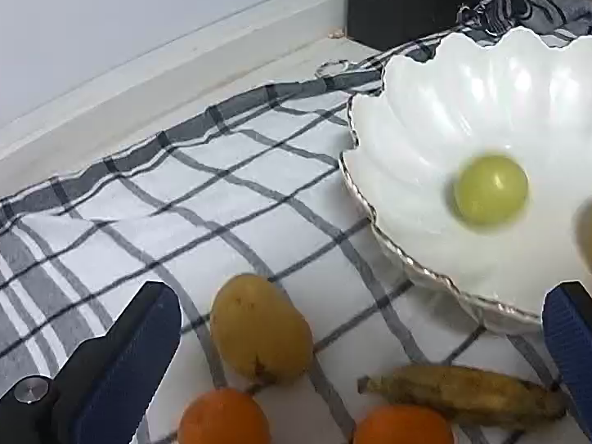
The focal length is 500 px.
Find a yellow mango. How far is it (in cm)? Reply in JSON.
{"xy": [259, 329], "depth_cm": 24.6}
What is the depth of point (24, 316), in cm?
28.5
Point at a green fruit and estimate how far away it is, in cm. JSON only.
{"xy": [491, 190], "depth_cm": 31.1}
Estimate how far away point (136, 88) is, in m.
0.44
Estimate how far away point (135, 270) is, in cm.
32.2
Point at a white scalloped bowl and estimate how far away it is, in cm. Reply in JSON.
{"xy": [531, 94], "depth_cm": 40.6}
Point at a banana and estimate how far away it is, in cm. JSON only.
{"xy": [466, 394], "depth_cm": 22.0}
